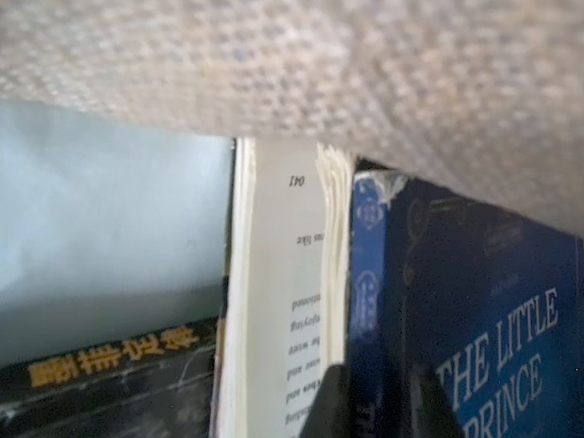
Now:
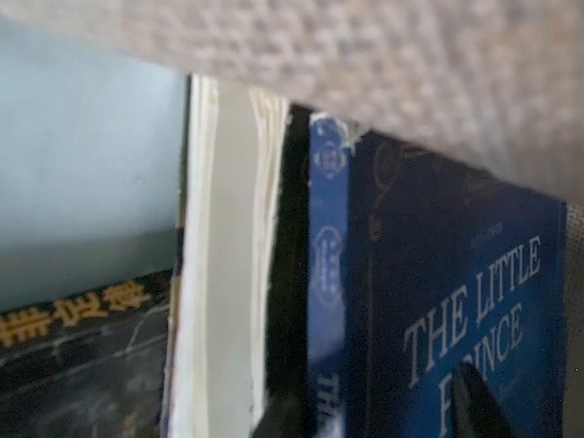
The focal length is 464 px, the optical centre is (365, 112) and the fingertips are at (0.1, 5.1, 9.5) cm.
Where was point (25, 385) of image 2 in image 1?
[99, 407]
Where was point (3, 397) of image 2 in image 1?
[84, 415]
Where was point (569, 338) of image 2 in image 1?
out of view
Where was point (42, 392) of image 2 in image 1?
[112, 415]
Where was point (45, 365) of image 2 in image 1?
[115, 391]
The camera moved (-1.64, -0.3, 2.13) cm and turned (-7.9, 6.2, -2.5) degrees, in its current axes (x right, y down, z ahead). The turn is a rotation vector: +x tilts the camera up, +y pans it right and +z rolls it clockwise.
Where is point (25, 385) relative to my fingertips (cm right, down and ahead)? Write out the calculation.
In image 1: (99, 407)
Lens distortion: small
Without the rotation = (99, 407) rotated by (7.9, -6.2, 2.5) degrees = (40, 328)
Disparity in y = 328 - 385 = -57 px
Pixels from centre = 328 - 112 = 216 px
Depth = (focal length · move down - pixels from centre · move ahead) / disparity = (464 · (-0.3) - 216 · 2.13) / (-57) = (-139.2 - 460.08) / (-57) = -599.28 / (-57) = 10.5 cm
Right of the camera ≈ -7.8 cm
Down from the camera ≈ 5.8 cm
Offset = (right, down, depth) - fingertips = (-7.8, 5.8, 10.5) - (0.1, 5.1, 9.5) = (-7.9, 0.7, 1.0) cm
Would the fingertips close on that exact spot? no
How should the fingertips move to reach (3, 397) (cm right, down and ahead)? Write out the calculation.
In image 1: (84, 415)
Lens distortion: small
Without the rotation = (84, 415) rotated by (7.9, -6.2, 2.5) degrees = (24, 336)
Disparity in y = 336 - 397 = -61 px
Pixels from centre = 336 - 112 = 224 px
Depth = (focal length · move down - pixels from centre · move ahead) / disparity = (464 · (-0.3) - 224 · 2.13) / (-61) = (-139.2 - 477.12) / (-61) = -616.32 / (-61) = 10.1 cm
Right of the camera ≈ -7.9 cm
Down from the camera ≈ 5.8 cm
Offset = (right, down, depth) - fingertips = (-7.9, 5.8, 10.1) - (0.1, 5.1, 9.5) = (-8.0, 0.7, 0.6) cm
Would the fingertips close on that exact spot? no
